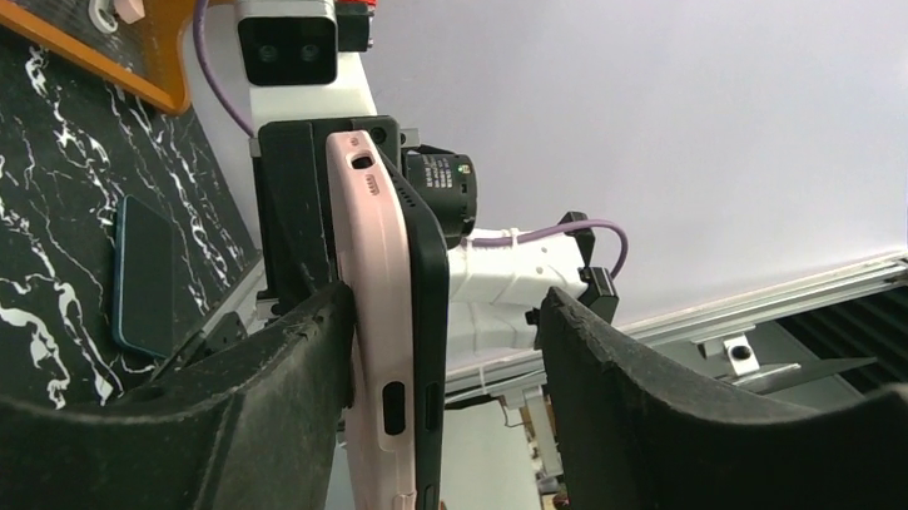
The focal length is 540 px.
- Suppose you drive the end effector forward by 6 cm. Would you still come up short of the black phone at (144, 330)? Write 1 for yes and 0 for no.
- 1
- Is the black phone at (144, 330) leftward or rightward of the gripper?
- Left.
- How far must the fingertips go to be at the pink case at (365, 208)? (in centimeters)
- Distance is 3.8 cm.
